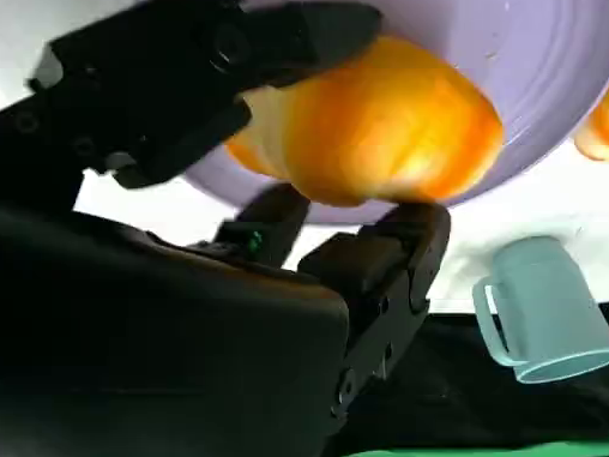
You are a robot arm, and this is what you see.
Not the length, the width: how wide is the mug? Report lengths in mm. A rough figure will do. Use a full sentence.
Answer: The mug has a width of 89 millimeters.
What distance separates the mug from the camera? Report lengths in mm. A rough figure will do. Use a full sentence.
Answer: The depth at the mug is 326 millimeters.
